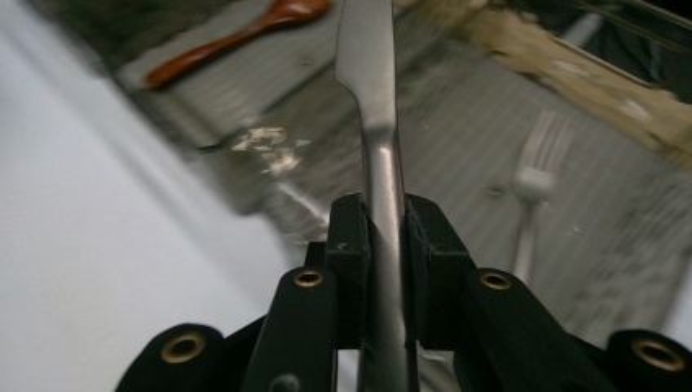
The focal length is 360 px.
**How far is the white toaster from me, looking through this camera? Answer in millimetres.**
No white toaster in view, so I can't say.

**Could you check if the spot at pixel <75, 38> is closer to the camera than 100 millimeters? Return a boolean.**
False

